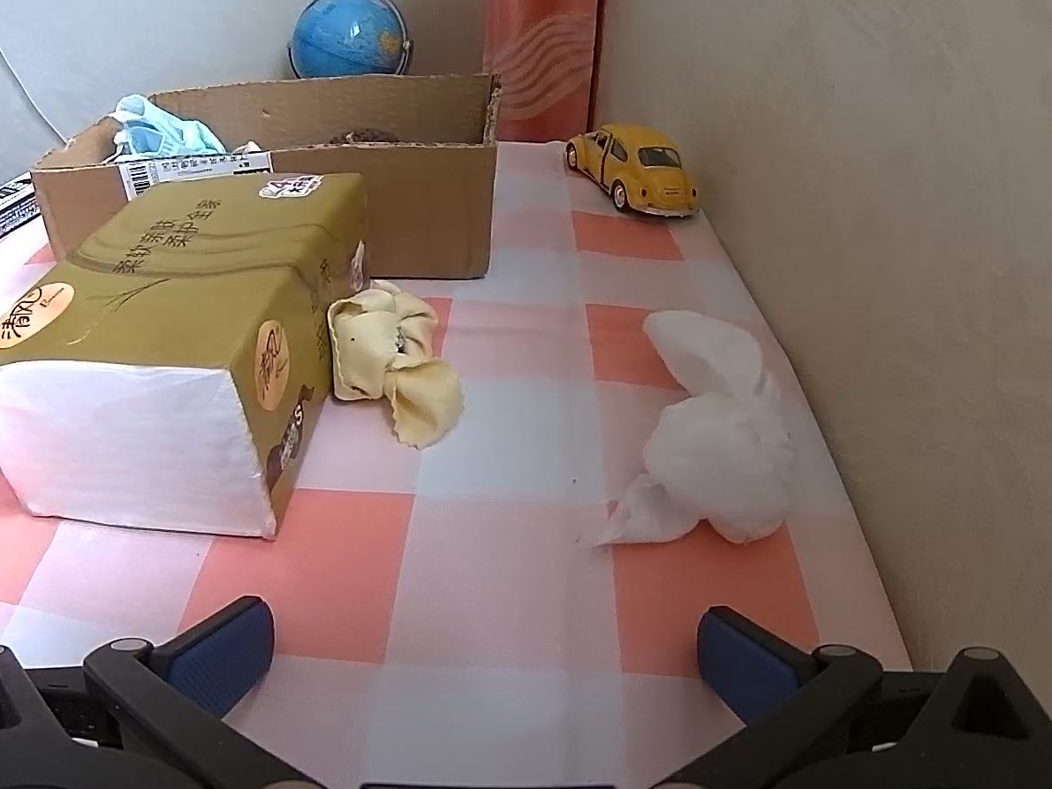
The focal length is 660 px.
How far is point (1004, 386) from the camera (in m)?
0.13
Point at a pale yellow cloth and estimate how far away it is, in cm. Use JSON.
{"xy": [380, 330], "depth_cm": 20.3}
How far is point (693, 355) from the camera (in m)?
0.19
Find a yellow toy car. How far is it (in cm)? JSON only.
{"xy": [631, 163], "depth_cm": 34.4}
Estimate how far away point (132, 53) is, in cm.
102.7
